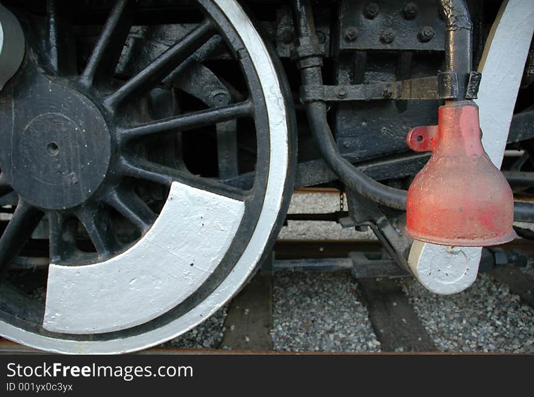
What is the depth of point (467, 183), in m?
0.910
